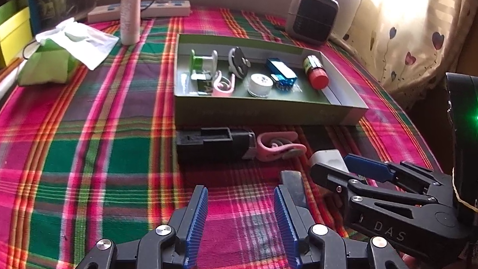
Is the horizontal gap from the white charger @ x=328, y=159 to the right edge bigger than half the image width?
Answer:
no
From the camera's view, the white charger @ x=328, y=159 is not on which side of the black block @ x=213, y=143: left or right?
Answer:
left
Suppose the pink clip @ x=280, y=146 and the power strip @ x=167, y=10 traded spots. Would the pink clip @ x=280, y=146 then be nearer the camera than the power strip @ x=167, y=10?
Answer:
no
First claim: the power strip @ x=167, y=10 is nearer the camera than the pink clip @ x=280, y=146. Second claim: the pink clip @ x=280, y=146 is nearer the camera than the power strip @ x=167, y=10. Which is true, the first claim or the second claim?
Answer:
the second claim
